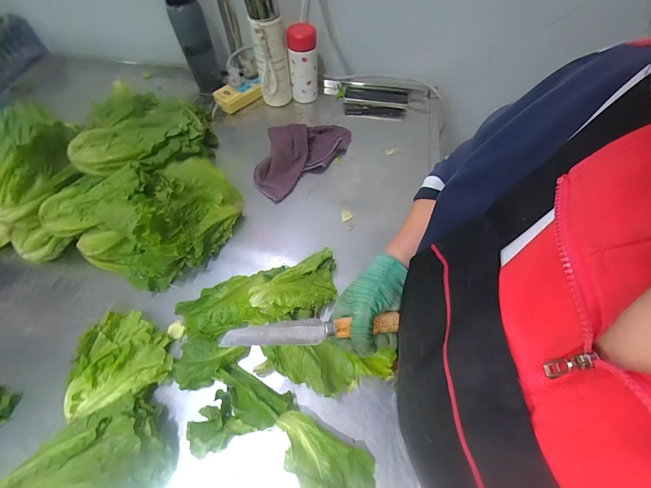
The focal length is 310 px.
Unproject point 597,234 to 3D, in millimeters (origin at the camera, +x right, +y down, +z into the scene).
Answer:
(146, -5, 164)

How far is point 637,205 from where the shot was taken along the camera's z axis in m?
0.15

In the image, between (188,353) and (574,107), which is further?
(188,353)

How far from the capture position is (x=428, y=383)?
26.9 centimetres

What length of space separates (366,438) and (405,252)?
25.2 centimetres

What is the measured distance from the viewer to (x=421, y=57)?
876mm

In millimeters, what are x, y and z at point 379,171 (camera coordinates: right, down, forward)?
(122, -162, 686)

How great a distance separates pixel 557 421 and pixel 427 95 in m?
0.81

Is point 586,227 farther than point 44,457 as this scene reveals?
No

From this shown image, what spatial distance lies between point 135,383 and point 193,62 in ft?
2.53

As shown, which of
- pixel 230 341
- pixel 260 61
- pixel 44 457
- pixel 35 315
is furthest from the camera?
pixel 260 61

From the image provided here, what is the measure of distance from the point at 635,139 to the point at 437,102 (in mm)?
676

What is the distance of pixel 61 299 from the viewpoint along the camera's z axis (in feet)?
1.71

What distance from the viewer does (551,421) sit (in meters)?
0.18

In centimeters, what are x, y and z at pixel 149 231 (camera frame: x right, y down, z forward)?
(-25.7, -1.9, 44.6)

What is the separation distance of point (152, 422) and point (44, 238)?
37.4cm

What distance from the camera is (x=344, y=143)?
695mm

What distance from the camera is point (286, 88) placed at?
2.452 feet

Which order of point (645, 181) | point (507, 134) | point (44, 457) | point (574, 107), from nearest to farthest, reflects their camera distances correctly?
point (645, 181) → point (574, 107) → point (507, 134) → point (44, 457)

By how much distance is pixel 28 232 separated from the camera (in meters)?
0.51

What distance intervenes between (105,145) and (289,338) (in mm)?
457

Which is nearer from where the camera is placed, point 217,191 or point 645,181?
point 645,181

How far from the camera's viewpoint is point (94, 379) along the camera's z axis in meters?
0.41
